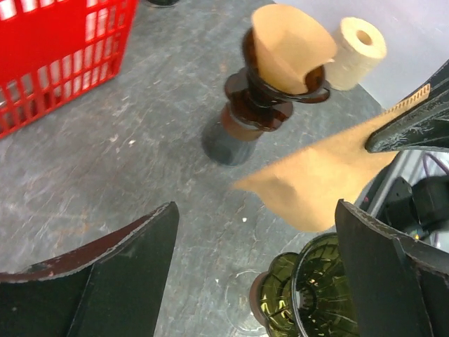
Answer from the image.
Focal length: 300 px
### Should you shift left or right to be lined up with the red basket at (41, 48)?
Left, I think.

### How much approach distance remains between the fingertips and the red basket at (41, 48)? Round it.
21 cm ahead.

